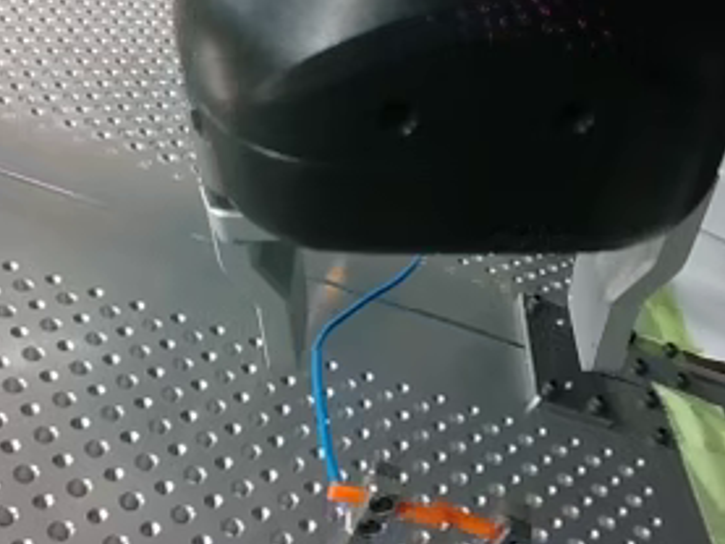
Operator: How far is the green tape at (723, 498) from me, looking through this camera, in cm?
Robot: 43.2 centimetres.
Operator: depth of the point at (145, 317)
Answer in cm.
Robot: 38.7 centimetres.
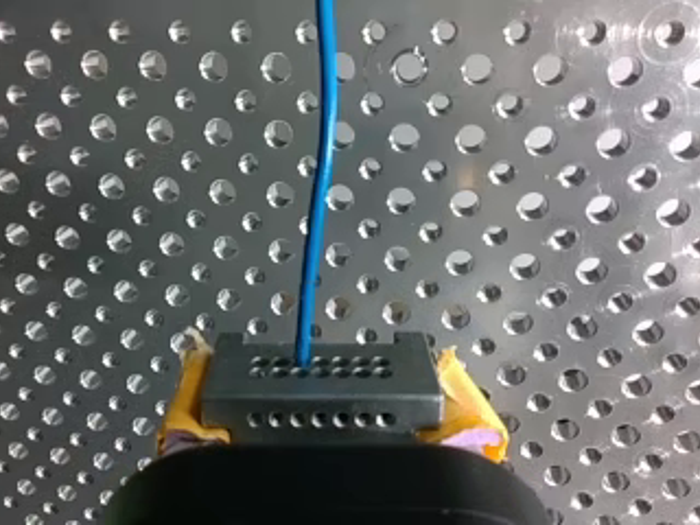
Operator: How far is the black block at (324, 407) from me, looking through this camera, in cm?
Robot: 10.7 centimetres.
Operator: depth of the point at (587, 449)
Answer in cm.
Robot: 24.1 centimetres.
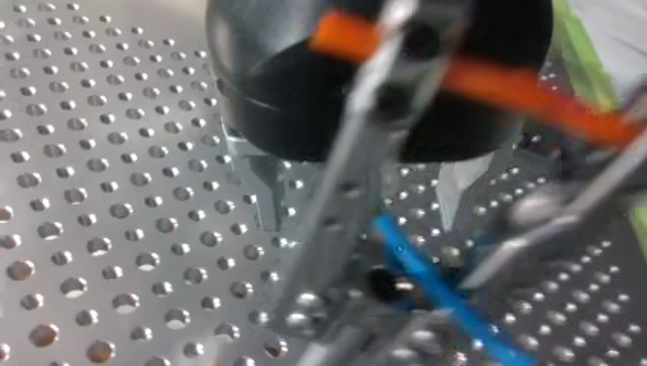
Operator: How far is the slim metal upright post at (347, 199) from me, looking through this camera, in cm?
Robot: 5.2 centimetres.
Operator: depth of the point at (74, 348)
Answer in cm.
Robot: 16.4 centimetres.
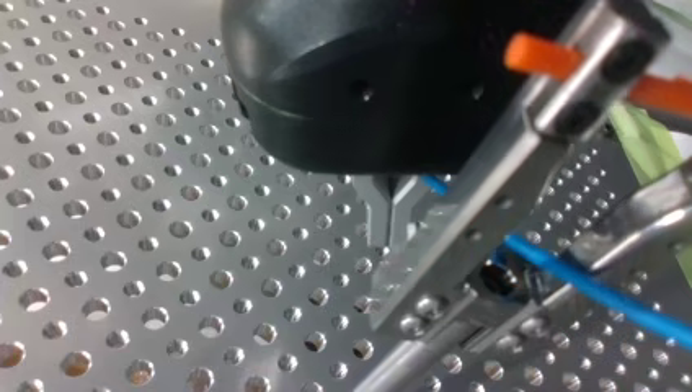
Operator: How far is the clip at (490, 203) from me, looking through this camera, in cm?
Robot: 6.0 centimetres.
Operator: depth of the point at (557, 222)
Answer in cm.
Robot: 28.8 centimetres.
